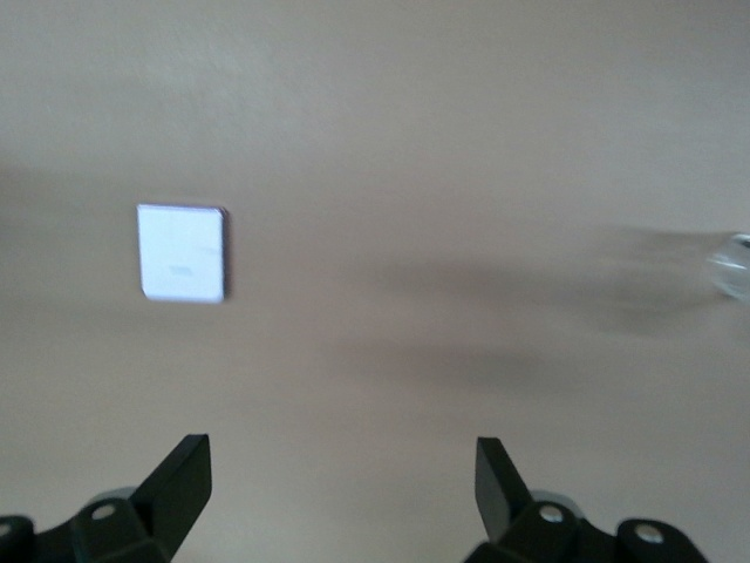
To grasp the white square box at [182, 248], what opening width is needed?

0.077m

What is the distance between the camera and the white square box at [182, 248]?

0.413m

